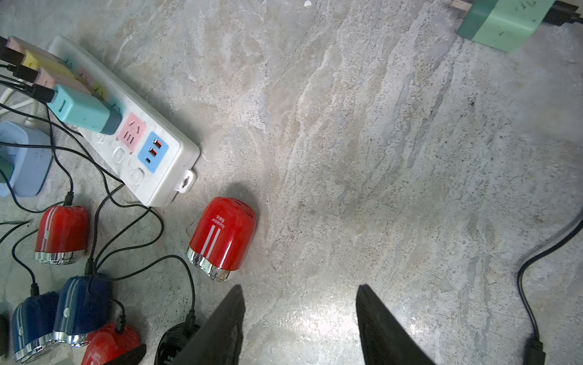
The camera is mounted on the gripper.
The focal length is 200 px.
Identify whether the blue charger at x=77, y=108 is left or right of the gripper in the image. Tell me briefly.
Answer: Hmm, left.
What's the distance between the gripper's fingertips and the red shaver at x=225, y=230? Tell me briefly.
Answer: Around 4.5 in to the red shaver at x=225, y=230.
Does the TCP fall short of the blue charger at x=77, y=108 after 10 in along its heading? Return a boolean.
Answer: False
State the up/down offset of the blue charger at x=77, y=108 from the gripper's pointing line in the gripper's frame. Tell me briefly.
Answer: 2.2 in up.
